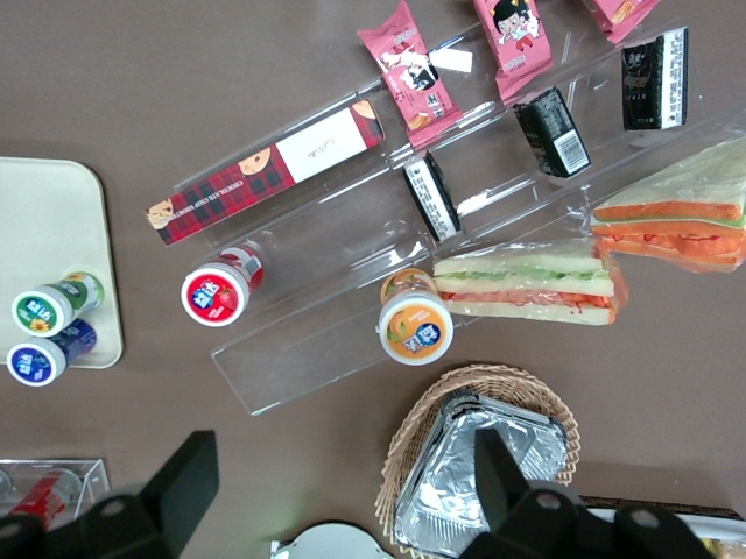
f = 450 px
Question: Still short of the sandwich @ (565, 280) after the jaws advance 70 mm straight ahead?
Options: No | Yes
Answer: Yes

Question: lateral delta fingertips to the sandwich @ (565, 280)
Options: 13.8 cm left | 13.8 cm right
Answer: 13.8 cm right

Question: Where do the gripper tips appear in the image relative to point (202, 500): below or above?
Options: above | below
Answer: above

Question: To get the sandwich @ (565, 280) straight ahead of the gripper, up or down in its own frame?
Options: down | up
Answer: up

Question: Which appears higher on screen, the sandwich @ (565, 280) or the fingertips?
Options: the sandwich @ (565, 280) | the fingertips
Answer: the sandwich @ (565, 280)

